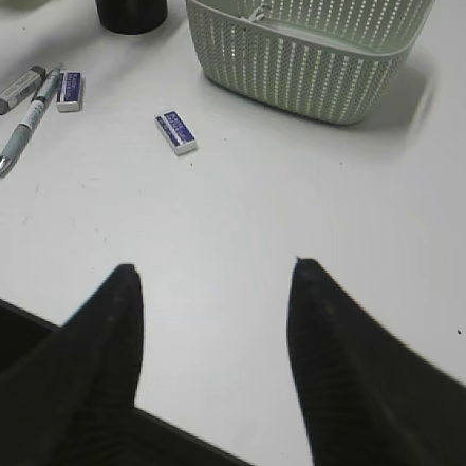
How far must I translate sideways so my jaws align with the pen at pixel (25, 135)?
0.161m to the left
Compute the distance along the gripper's forward axis from the finger tips to the pen at pixel (25, 135).
roughly 0.338m
